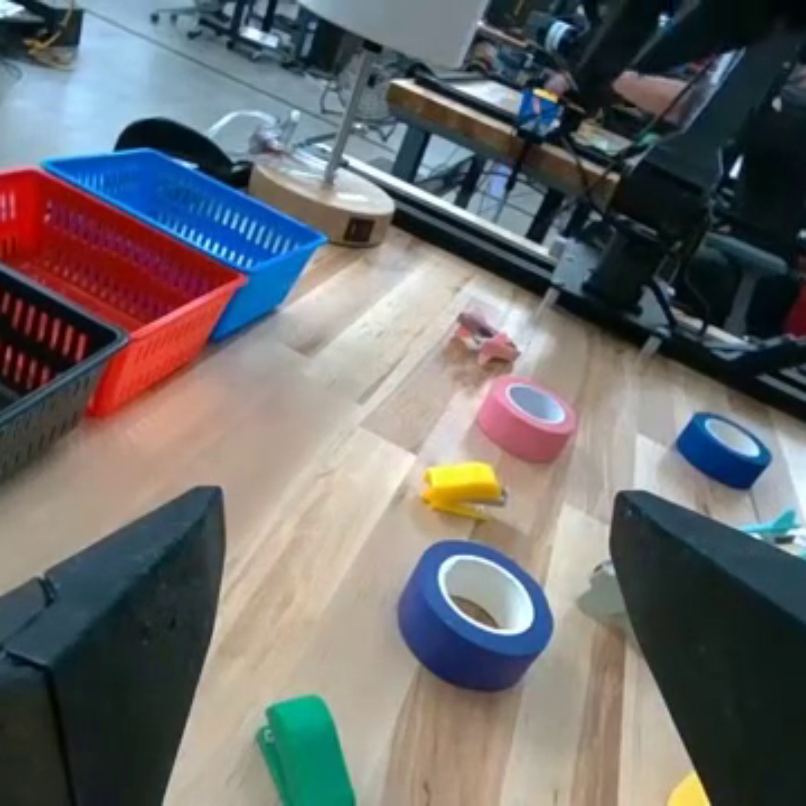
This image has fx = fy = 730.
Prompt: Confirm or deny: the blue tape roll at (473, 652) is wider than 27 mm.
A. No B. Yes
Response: B

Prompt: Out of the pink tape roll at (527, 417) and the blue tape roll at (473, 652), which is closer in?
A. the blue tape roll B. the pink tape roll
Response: A

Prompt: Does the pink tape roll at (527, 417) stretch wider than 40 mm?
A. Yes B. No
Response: A

